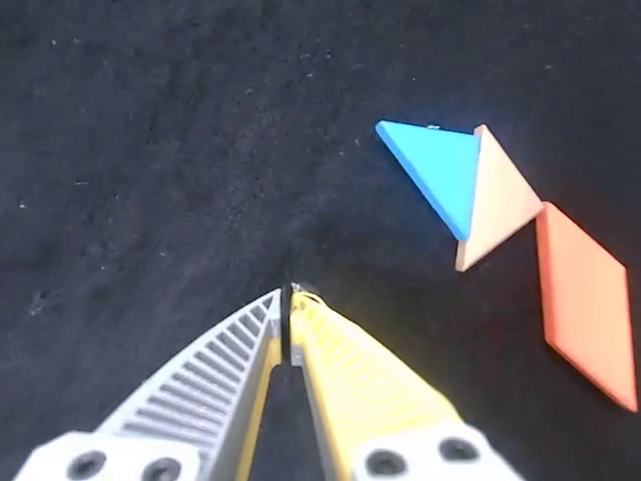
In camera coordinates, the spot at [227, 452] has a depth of 8.0cm.
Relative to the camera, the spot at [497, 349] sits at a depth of 16.0cm.
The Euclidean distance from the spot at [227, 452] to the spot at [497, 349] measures 11.2cm.
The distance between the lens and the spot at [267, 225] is 15.6cm.
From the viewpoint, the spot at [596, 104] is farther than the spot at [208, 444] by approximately 8.4cm.
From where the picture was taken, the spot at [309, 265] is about 15.5cm away.
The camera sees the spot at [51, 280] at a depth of 15.2cm.
